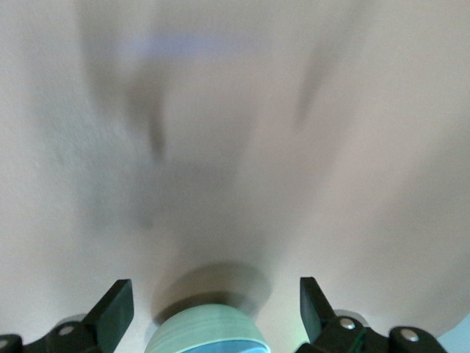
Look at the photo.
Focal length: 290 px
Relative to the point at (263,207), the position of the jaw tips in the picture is lower.
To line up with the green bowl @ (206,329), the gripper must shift left.
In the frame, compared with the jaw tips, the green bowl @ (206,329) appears lower.
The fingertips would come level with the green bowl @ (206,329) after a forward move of 9.1 centimetres.
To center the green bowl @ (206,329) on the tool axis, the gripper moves 1.7 centimetres to the left and 9.4 centimetres down.
